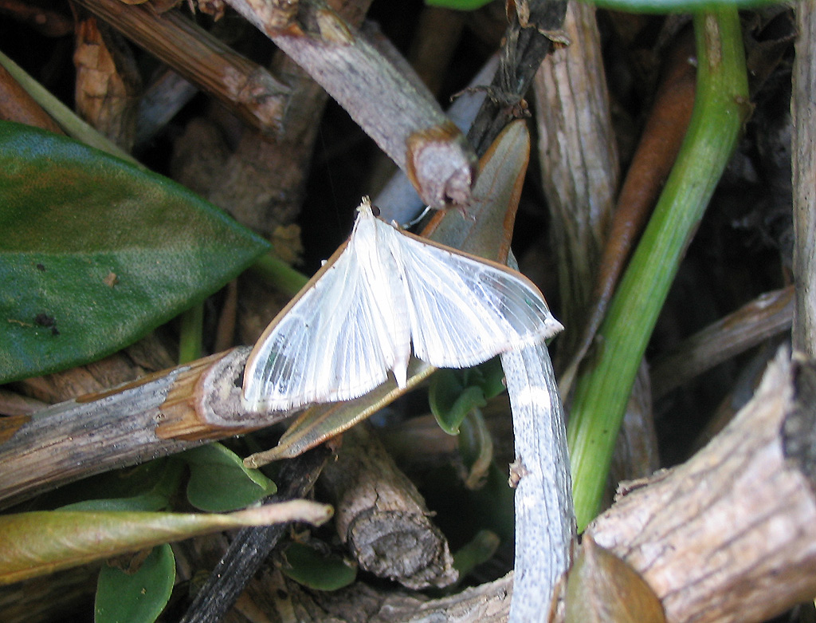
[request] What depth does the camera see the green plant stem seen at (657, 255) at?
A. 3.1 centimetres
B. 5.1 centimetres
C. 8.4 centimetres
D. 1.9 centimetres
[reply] C
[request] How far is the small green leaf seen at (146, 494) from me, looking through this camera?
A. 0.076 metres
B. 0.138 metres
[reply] A
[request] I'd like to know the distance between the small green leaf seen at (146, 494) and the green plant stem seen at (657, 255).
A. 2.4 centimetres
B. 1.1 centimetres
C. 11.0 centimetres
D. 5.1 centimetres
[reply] D
